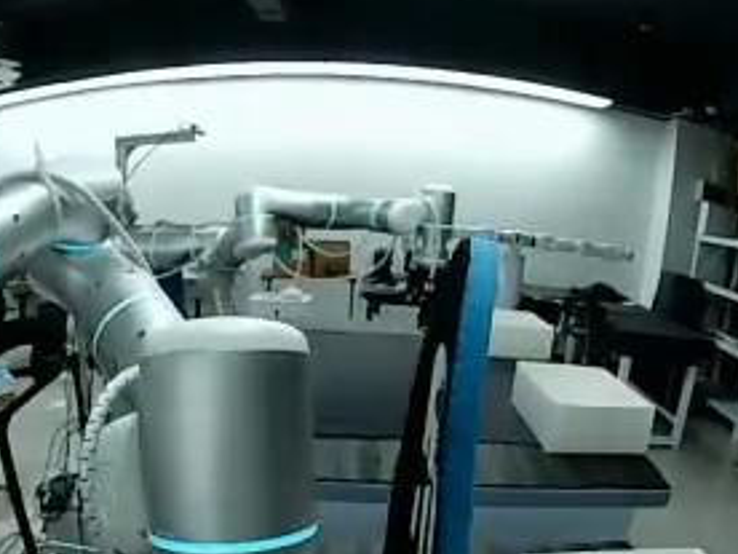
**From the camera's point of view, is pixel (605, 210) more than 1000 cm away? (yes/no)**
no

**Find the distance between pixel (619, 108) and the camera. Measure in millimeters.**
about 4581 mm

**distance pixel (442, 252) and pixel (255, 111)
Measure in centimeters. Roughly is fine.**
about 358 cm

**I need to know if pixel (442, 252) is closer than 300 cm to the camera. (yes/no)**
yes

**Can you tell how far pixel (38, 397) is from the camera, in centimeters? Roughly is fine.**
about 360 cm

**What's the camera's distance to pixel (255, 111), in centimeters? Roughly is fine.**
about 466 cm

